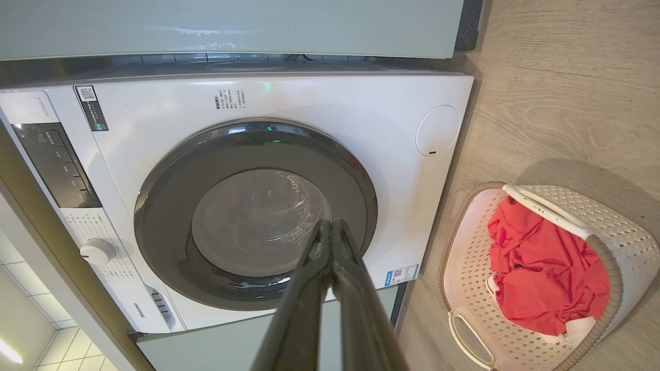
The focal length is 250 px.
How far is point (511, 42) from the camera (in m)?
0.462
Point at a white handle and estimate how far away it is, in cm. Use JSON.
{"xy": [530, 199], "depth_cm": 31.6}
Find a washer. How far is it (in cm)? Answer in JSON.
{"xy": [193, 160], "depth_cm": 41.3}
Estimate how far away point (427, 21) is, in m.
0.452
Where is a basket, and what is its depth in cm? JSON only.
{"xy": [546, 356], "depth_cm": 38.0}
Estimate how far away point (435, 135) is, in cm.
55.6
